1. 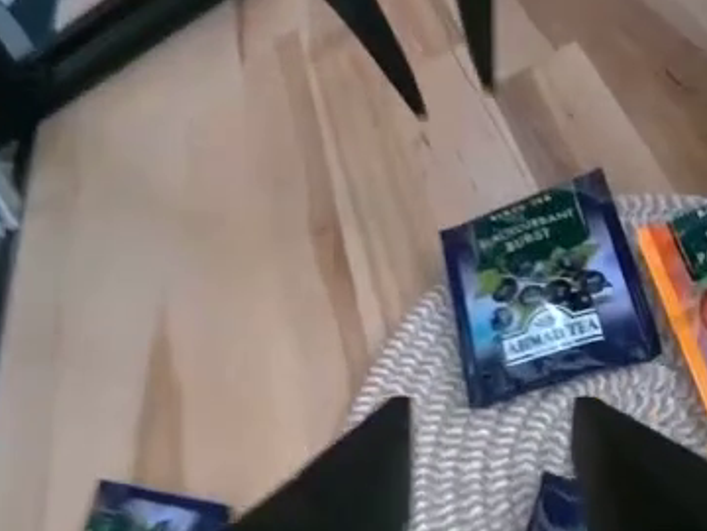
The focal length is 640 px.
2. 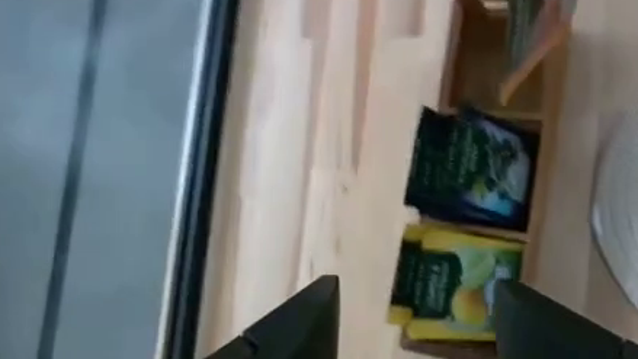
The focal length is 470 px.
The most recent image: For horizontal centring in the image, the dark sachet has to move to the left.
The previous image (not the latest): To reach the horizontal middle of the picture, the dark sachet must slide left.
